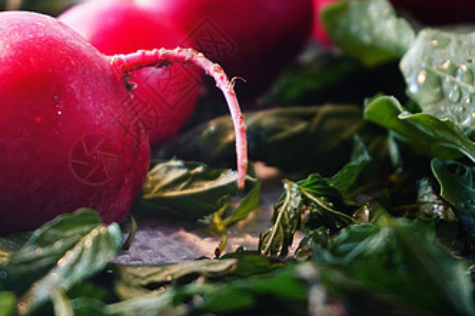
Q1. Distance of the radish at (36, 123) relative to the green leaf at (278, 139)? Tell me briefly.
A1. The distance is about 0.049m.

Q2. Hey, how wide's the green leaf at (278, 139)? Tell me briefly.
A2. Probably around 0.010m.

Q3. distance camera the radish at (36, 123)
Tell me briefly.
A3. Maybe 0.128m.

